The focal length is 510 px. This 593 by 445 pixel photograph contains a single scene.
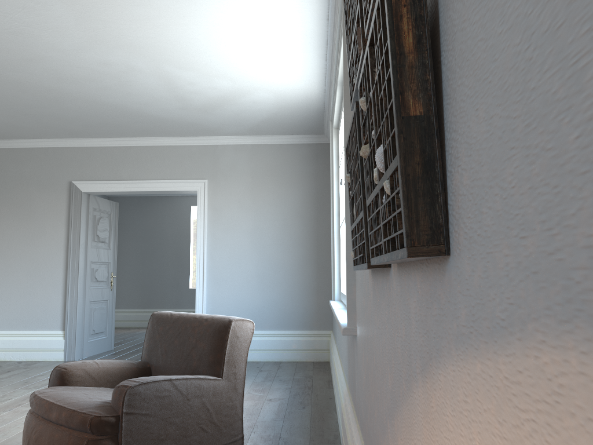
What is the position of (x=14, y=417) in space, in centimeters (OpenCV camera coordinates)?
(-204, 144, 372)

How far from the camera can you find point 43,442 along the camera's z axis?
7.42ft

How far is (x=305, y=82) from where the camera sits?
4624 millimetres

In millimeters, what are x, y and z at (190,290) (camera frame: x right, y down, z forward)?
(-2132, 1420, 10303)

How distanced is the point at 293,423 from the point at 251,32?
2.76 meters

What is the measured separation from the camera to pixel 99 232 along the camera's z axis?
22.4ft

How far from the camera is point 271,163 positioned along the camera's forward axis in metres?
6.40

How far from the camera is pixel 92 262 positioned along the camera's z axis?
6683 mm

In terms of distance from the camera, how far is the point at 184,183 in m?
6.40

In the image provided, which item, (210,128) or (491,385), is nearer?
(491,385)

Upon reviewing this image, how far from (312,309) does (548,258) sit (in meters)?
5.89

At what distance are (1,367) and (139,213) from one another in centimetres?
507

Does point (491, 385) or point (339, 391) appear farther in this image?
point (339, 391)

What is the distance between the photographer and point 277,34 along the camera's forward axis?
146 inches

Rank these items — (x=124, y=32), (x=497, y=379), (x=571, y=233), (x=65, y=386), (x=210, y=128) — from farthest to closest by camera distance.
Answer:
(x=210, y=128), (x=124, y=32), (x=65, y=386), (x=497, y=379), (x=571, y=233)

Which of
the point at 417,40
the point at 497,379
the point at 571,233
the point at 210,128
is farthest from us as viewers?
the point at 210,128

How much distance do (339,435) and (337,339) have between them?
1.35 meters

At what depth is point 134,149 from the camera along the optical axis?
6497 millimetres

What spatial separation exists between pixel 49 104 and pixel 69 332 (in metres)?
2.78

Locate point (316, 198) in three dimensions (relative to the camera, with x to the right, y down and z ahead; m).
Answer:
(0.25, -0.26, 6.33)

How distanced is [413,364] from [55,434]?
192 centimetres

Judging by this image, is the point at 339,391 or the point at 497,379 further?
the point at 339,391

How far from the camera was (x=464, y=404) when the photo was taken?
62cm
